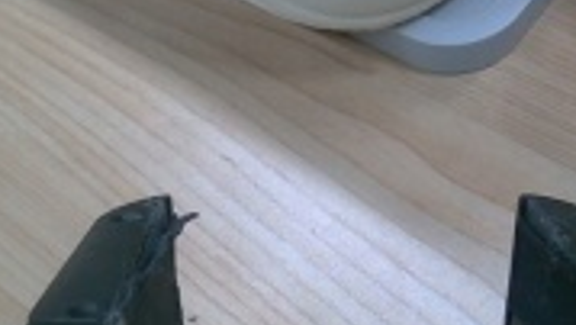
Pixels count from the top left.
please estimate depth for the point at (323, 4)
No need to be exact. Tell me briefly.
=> The scene depth at the point at (323, 4) is 19 centimetres.
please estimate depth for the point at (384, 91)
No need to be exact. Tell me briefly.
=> The scene depth at the point at (384, 91) is 21 centimetres.
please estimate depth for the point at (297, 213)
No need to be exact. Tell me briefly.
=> The scene depth at the point at (297, 213) is 19 centimetres.
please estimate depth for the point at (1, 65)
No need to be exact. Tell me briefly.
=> The scene depth at the point at (1, 65) is 25 centimetres.
